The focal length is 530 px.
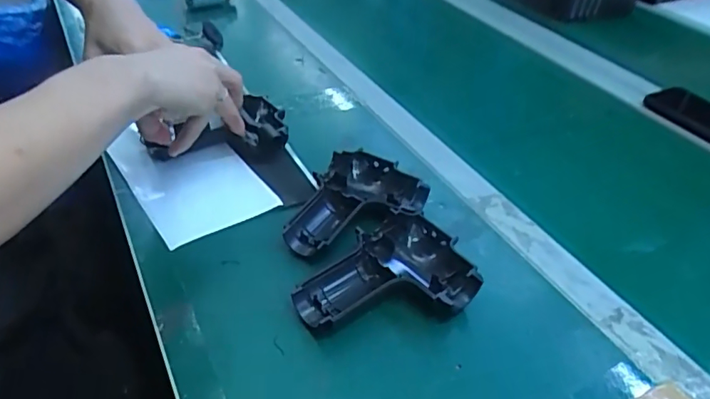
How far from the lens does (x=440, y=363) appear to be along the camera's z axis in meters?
0.375

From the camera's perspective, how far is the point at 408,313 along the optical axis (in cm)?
40.1

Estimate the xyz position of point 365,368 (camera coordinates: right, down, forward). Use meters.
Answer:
(0.007, 0.116, 0.364)

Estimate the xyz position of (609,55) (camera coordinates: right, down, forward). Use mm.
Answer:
(550, -311, 1152)

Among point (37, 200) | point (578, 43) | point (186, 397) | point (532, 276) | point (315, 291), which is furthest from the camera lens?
point (578, 43)

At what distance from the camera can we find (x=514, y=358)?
385mm

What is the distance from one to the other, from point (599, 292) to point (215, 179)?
1.182 feet

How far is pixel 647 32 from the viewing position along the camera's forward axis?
3.507ft

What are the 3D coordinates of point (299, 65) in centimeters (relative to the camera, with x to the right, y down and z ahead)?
(-7.9, -19.2, 76.0)

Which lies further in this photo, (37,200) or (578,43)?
(578,43)

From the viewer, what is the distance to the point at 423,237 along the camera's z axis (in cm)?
45.8

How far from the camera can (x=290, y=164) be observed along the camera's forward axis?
0.537 meters

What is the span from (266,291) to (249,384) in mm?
82

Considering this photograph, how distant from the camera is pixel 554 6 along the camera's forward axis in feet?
3.426

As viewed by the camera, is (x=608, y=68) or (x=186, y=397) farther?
(x=608, y=68)

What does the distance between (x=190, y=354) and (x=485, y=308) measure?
0.223 m

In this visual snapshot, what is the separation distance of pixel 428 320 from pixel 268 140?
25.0 cm

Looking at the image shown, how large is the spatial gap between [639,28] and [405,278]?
3.051 feet

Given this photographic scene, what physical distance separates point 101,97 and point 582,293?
39.3 cm

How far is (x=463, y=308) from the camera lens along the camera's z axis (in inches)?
16.09

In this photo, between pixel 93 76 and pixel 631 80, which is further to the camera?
pixel 631 80

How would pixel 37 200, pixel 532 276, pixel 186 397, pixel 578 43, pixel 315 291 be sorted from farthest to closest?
pixel 578 43 → pixel 532 276 → pixel 315 291 → pixel 186 397 → pixel 37 200

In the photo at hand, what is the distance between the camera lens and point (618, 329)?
1.345 ft
